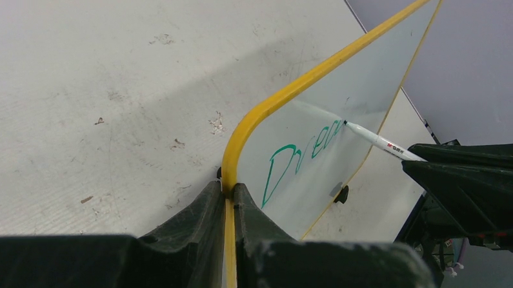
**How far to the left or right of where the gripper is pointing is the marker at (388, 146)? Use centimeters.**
Just about 14 centimeters right.

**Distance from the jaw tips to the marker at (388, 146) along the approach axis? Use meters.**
About 0.08 meters, forward only.

